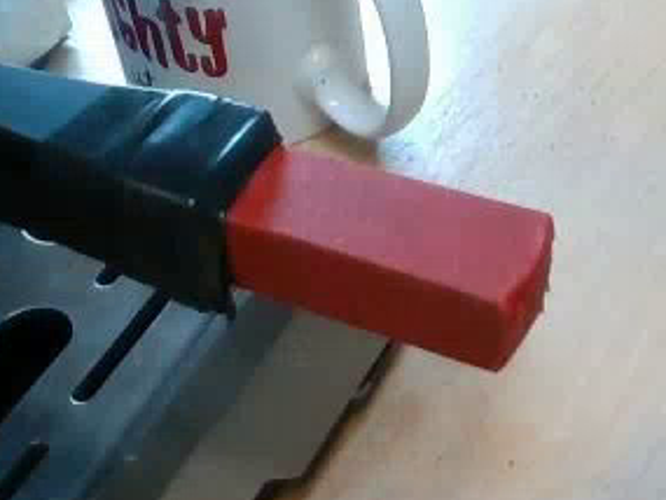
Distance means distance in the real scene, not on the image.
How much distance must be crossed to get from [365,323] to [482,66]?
291mm

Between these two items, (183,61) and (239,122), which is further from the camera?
(183,61)

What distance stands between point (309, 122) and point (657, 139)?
11.3 cm

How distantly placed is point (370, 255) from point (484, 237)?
17mm

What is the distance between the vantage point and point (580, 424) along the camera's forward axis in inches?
14.53

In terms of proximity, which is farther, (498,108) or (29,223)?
(498,108)

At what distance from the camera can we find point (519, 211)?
0.208 meters

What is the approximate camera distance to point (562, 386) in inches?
14.94

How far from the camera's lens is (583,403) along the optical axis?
1.228 ft

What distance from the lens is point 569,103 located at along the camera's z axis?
1.533 feet

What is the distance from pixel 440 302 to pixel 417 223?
14 mm

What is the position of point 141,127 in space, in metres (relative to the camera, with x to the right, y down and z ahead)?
(-0.029, -0.019, 0.222)

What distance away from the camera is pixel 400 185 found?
0.700 ft

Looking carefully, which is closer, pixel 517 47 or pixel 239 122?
pixel 239 122

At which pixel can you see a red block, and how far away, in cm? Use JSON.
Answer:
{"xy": [391, 258], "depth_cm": 20.3}

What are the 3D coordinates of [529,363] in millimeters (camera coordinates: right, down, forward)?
(54, 31, 387)

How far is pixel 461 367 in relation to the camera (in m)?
0.389

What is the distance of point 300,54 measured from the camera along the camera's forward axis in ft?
1.470
